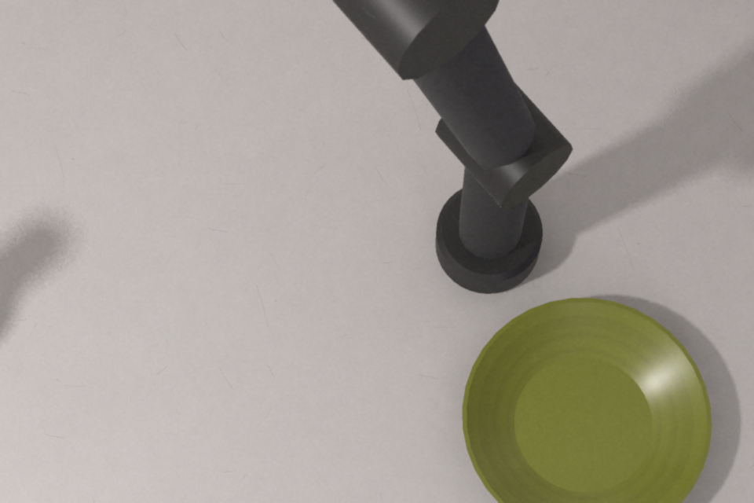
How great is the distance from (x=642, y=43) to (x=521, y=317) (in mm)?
237

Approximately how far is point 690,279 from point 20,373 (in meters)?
0.469

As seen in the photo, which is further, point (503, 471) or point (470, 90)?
point (503, 471)

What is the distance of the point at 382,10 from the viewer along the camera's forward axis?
66.9cm

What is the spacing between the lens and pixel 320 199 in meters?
1.184

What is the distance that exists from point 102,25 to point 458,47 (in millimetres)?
579

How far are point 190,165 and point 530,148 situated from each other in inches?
12.82

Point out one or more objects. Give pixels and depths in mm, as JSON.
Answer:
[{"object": "plate", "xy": [586, 408], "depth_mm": 1129}]

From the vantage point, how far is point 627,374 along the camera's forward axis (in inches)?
44.73

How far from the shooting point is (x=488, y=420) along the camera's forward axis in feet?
3.664

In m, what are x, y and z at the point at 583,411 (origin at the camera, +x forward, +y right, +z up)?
(1.128, 0.140, -0.108)

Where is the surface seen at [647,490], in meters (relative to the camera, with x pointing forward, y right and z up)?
(1.103, 0.179, -0.158)

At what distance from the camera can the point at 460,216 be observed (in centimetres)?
111.0

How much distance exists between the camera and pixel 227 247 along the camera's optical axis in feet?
3.849

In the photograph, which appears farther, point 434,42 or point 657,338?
point 657,338

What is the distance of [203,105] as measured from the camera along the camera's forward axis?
3.962ft

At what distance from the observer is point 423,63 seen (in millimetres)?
694

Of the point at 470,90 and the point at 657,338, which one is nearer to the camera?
the point at 470,90
